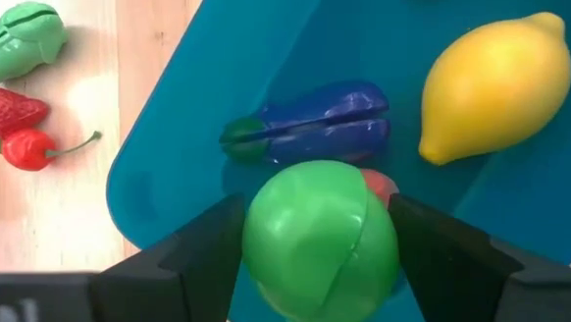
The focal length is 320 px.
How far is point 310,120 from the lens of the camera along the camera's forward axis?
0.427ft

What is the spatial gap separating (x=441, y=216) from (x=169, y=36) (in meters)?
0.171

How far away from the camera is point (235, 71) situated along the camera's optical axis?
141 mm

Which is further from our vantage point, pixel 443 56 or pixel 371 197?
pixel 443 56

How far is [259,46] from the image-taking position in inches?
5.71

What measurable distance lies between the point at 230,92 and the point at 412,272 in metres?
0.102

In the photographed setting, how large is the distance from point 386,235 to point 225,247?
0.139 feet

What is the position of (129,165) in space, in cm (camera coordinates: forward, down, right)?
(11.8, 0.2, -5.9)

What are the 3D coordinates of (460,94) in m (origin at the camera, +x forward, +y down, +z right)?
(0.114, -0.024, 0.062)

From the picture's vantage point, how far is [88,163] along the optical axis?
195mm

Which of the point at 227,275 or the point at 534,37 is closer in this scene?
the point at 227,275

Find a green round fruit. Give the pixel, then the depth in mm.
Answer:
(318, 240), 81 mm

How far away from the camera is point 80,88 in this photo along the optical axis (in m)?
0.197

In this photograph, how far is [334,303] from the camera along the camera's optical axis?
0.084m

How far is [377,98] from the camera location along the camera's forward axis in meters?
0.125

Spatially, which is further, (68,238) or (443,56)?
(68,238)

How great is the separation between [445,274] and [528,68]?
0.081 m

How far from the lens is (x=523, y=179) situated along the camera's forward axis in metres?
0.139
